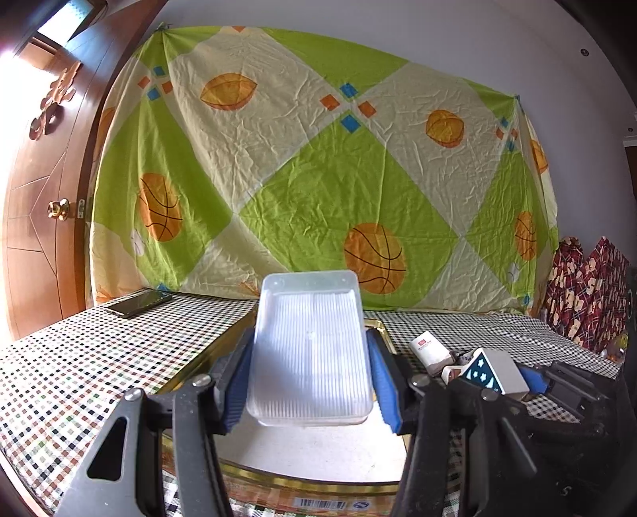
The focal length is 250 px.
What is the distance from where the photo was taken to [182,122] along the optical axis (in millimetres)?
452

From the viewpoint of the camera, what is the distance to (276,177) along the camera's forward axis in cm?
48.4

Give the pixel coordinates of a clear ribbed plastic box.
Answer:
(311, 350)

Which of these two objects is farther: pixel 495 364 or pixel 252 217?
pixel 252 217

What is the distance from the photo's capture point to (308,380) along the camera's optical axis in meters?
0.094

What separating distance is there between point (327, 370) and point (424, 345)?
28.6 cm

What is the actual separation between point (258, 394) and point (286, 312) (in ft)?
0.136

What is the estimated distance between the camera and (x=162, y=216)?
0.474 m

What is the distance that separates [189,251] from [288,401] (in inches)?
19.95

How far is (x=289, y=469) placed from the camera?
0.132 metres

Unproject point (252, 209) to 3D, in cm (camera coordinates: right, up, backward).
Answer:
(-12.6, 13.4, -49.9)

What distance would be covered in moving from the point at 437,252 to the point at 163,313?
0.618m

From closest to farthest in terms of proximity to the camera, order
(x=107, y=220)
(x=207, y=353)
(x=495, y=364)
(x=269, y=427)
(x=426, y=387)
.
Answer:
(x=426, y=387) < (x=495, y=364) < (x=269, y=427) < (x=207, y=353) < (x=107, y=220)

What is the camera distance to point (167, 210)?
18.75 inches

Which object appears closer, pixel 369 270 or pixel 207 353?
pixel 207 353

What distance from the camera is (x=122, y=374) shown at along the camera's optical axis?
0.646 ft

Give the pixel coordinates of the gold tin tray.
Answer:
(223, 350)

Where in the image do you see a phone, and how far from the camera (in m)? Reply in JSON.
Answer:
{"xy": [137, 304], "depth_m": 0.397}

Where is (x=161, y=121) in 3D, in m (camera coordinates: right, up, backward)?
(-0.371, 0.374, -0.433)

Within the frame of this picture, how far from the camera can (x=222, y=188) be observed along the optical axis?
19.23 inches
